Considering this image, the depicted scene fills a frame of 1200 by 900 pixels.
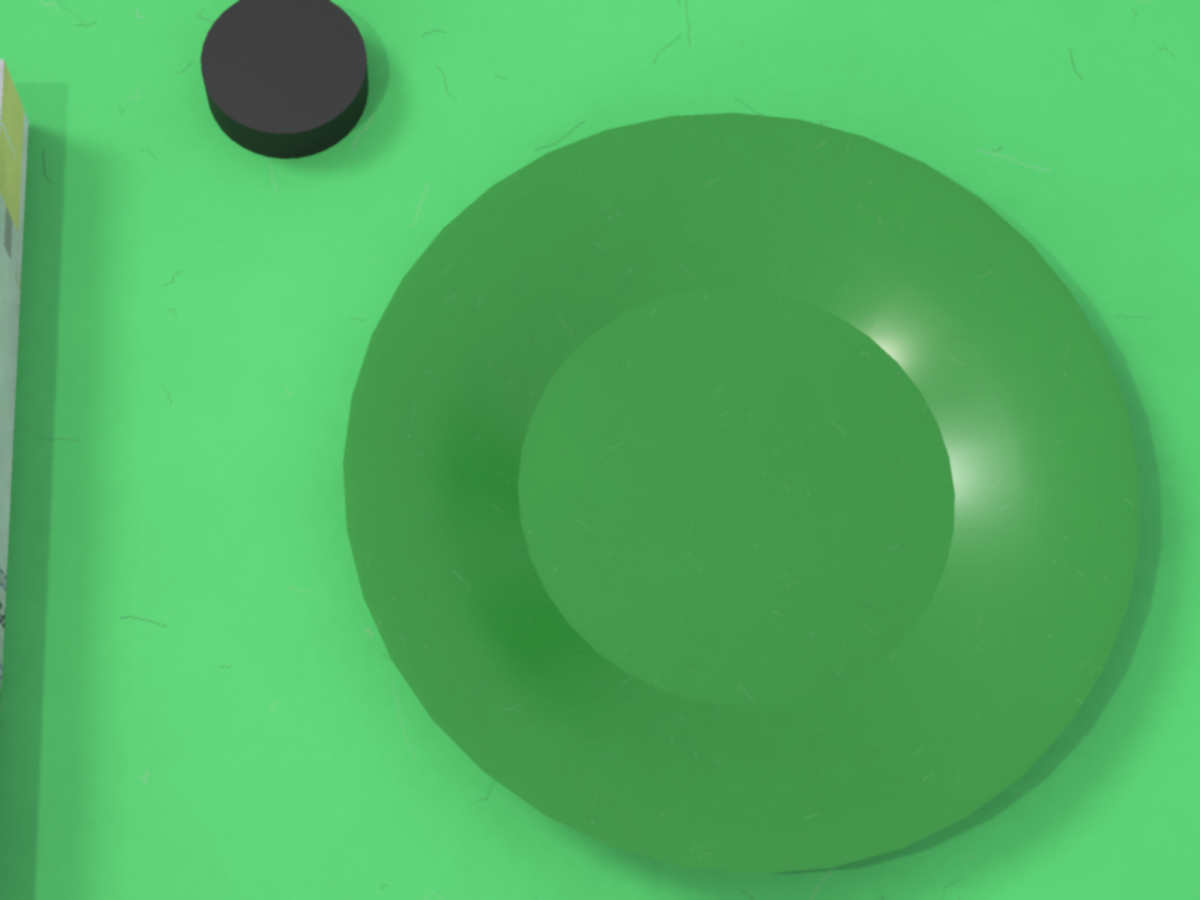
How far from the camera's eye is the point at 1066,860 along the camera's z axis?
438 millimetres

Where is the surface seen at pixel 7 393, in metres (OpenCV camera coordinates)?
(-0.126, -0.012, 0.448)

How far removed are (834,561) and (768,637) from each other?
23 mm

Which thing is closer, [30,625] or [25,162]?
[30,625]

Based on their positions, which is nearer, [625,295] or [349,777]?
[349,777]

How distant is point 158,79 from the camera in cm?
48.5

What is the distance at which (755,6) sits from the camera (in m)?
0.502

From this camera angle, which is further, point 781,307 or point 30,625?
point 781,307

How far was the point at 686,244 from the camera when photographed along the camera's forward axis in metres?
0.470

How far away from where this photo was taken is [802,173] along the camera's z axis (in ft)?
1.546

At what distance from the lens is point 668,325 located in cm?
46.8

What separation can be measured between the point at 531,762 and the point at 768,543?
0.238 ft

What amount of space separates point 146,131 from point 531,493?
0.124m

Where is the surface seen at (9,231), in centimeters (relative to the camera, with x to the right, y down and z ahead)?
(-12.7, -4.7, 45.4)

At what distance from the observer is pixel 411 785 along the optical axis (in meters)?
0.434

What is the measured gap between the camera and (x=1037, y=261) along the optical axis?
0.464 m
